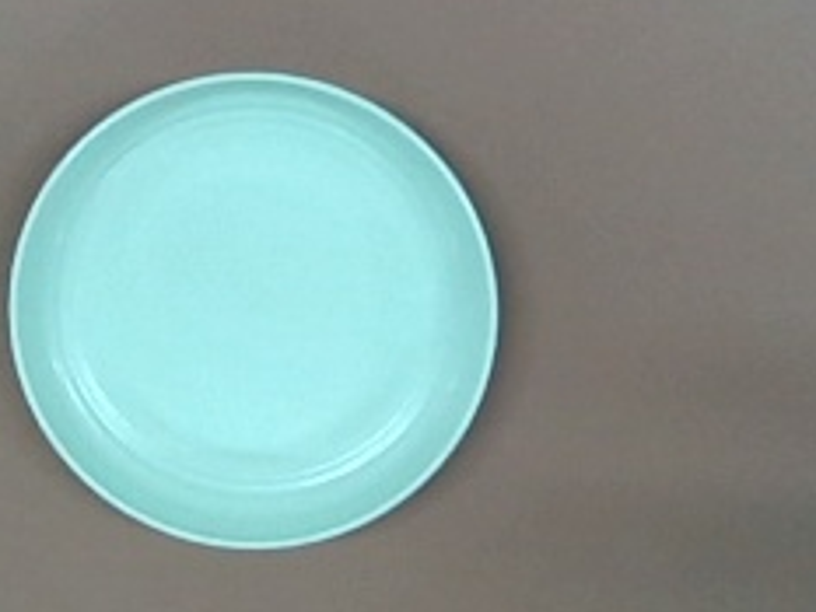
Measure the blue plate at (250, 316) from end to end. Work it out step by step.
True size: about 19.7 cm
Opposite edges: (12, 311), (495, 311)
Apparent size = 495 - 12 = 483 px
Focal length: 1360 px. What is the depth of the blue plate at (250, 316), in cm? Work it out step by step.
Depth = focal length * true size / apparent size = 1360 * 19.7 / 483 = 55.5 cm
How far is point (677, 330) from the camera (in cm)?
57.0
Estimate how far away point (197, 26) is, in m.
0.559
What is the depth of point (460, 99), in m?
0.560
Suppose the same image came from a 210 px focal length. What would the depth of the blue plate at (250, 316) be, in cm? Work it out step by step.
Depth = focal length * true size / apparent size = 210 * 19.7 / 483 = 8.6 cm
